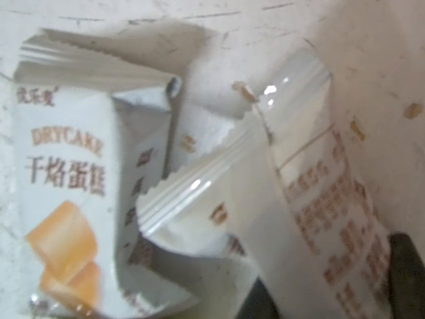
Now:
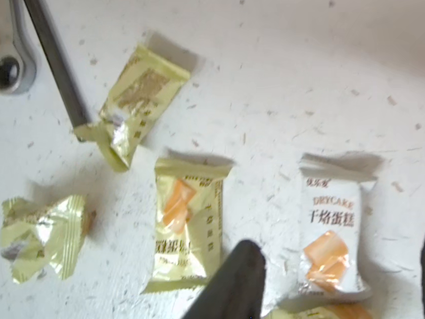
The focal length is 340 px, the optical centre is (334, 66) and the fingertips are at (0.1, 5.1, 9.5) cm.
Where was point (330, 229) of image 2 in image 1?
[68, 198]
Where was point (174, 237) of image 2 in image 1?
out of view
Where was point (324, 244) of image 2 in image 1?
[59, 230]
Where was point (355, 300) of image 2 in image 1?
out of view
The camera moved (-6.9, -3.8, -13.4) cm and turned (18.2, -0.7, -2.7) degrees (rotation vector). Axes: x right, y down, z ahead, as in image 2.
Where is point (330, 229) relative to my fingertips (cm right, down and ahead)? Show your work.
In image 1: (68, 198)
Lens distortion: small
With the camera's turn undone = (68, 198) rotated by (-18.2, 0.7, 2.7) degrees = (14, 326)
Shift in x = 14 - 330 = -316 px
Pixels from centre = 14 - 334 = -320 px
Depth = (focal length × move right - pixels from centre × move ahead) / shift = (340 × (-6.9) - (-320) × (-13.4)) / (-316) = (-2346 - 4288) / (-316) = -6634 / (-316) = 21.0 cm
Right of the camera ≈ -0.2 cm
Down from the camera ≈ 9.4 cm
From the fingertips = (right, down, depth) - fingertips = (-0.2, 9.4, 21.0) - (0.1, 5.1, 9.5) = (-0.3, 4.3, 11.5) cm
Between the fingers? no
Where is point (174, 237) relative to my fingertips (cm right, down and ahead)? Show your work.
In image 1: out of view, so can't triangulate
Estimated depth ≈ 22.3 cm
Right of the camera ≈ -10.6 cm
Down from the camera ≈ 10.5 cm
From the fingertips = (right, down, depth) - fingertips = (-10.6, 10.5, 22.3) - (0.1, 5.1, 9.5) = (-10.7, 5.4, 12.8) cm
Between the fingers? no
